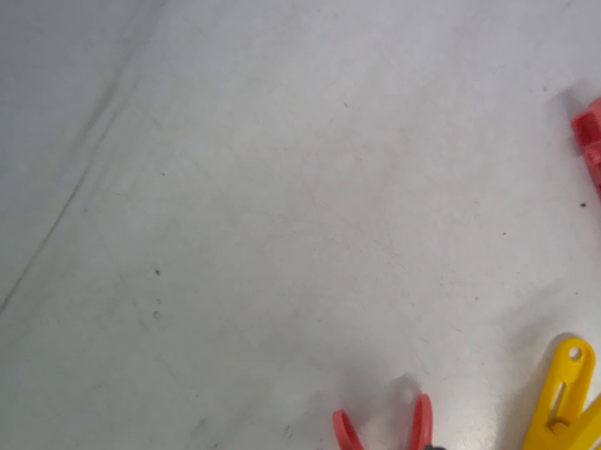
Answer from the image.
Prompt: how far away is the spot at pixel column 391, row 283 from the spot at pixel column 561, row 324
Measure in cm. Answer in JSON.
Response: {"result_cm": 5.6}

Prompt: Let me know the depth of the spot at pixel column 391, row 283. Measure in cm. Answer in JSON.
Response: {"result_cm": 10.6}

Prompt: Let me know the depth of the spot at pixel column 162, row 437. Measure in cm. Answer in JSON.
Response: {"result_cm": 11.6}

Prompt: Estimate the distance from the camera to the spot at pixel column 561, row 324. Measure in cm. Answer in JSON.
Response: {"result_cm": 9.8}

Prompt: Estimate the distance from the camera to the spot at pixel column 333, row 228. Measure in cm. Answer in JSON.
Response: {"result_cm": 10.9}

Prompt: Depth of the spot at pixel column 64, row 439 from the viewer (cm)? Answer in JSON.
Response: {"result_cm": 12.0}

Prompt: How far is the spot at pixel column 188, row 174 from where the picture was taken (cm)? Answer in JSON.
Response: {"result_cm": 11.6}

